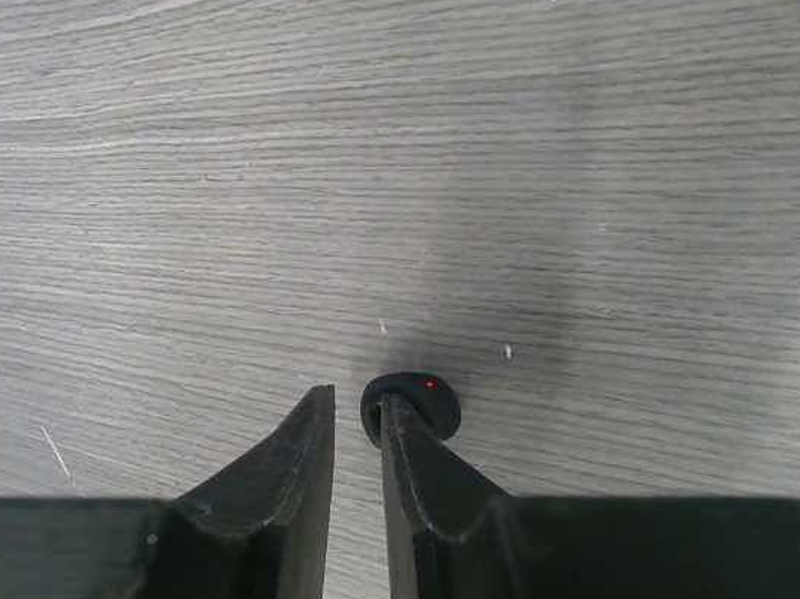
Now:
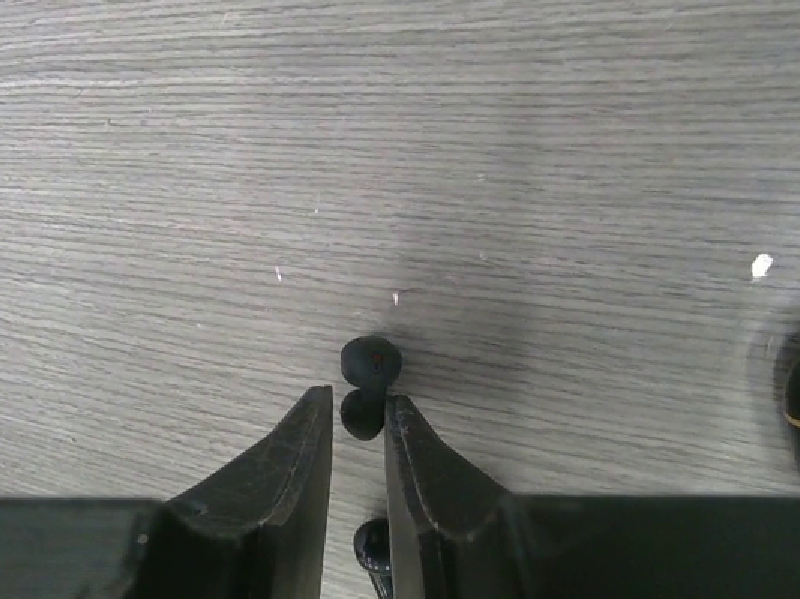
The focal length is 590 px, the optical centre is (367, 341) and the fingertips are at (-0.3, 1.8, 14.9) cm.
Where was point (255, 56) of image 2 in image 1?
[355, 108]
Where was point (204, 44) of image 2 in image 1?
[302, 98]
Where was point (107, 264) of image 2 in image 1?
[207, 316]
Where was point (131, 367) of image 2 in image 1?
[232, 415]
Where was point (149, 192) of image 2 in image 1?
[247, 245]
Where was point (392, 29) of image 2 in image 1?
[501, 75]
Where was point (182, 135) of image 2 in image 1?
[280, 189]
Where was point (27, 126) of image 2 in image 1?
[127, 184]
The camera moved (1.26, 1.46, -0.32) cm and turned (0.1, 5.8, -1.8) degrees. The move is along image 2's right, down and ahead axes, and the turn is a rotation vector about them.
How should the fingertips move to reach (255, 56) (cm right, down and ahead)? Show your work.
Match in image 1: (355, 108)
Lens distortion: small
With the camera's turn undone = (355, 108) rotated by (-0.1, -5.8, 1.8) degrees = (302, 106)
Shift in y = 106 − 56 = 50 px
Pixels from centre = 106 − 341 = -235 px
Depth = (focal length × move down − pixels from centre × move ahead) ÷ shift = (590 × 1.46 − (-235) × (-0.32)) ÷ 50 = (861.4 − 75.2) ÷ 50 = 786.2 ÷ 50 = 15.7 cm
Right of the camera = (x − centre x) × depth ÷ focal length = (255 − 367) × 15.7 ÷ 590 = -3.0 cm
Down from the camera = (y − centre y) × depth ÷ focal length = (56 − 341) × 15.7 ÷ 590 = -7.6 cm
Offset = (right, down, depth) − fingertips = (-3.0, -7.6, 15.7) − (-0.3, 1.8, 14.9) = (-2.7, -9.4, 0.8) cm
Between the fingers? no
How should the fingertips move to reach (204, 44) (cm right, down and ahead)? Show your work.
Match in image 1: (302, 98)
Lens distortion: small
With the camera's turn undone = (302, 98) rotated by (-0.1, -5.8, 1.8) degrees = (249, 92)
Shift in y = 92 − 44 = 48 px
Pixels from centre = 92 − 341 = -249 px
Depth = (focal length × move down − pixels from centre × move ahead) ÷ shift = (590 × 1.46 − (-249) × (-0.32)) ÷ 48 = (861.4 − 79.68) ÷ 48 = 781.72 ÷ 48 = 16.3 cm
Right of the camera = (x − centre x) × depth ÷ focal length = (204 − 367) × 16.3 ÷ 590 = -4.5 cm
Down from the camera = (y − centre y) × depth ÷ focal length = (44 − 341) × 16.3 ÷ 590 = -8.2 cm
Offset = (right, down, depth) − fingertips = (-4.5, -8.2, 16.3) − (-0.3, 1.8, 14.9) = (-4.2, -10.0, 1.4) cm
Between the fingers? no
